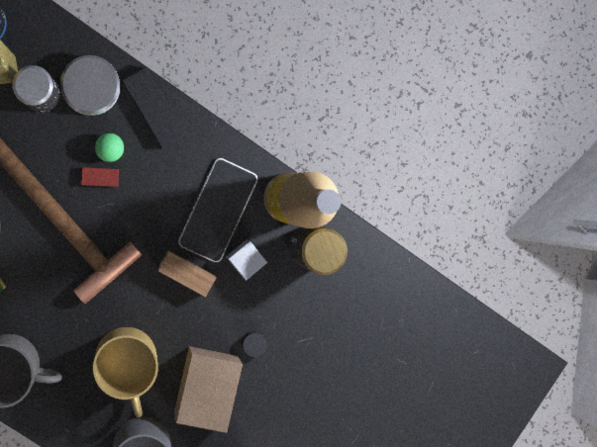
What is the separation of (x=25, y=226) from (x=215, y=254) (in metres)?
0.285

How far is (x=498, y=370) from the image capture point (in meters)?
1.510

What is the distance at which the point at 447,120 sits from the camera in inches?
86.97

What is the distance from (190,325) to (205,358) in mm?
78

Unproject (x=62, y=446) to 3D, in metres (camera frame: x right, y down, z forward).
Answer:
(-0.353, 0.335, 1.394)

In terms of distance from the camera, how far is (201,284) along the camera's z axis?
1.383 meters

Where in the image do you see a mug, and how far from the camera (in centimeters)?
(6, 371), 137.1 centimeters

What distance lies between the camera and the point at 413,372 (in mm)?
1485

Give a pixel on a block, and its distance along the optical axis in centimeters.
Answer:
(100, 177), 137.3 centimeters

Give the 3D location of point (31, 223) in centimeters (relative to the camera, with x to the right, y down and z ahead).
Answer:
(-39.5, -0.1, 137.3)

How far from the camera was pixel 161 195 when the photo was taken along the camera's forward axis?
1.405 m

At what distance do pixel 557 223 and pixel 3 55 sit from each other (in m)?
1.274

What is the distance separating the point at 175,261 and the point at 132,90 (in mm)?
259

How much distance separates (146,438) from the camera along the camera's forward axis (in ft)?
4.632

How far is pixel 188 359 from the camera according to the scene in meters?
1.386

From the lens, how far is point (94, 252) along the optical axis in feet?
4.485
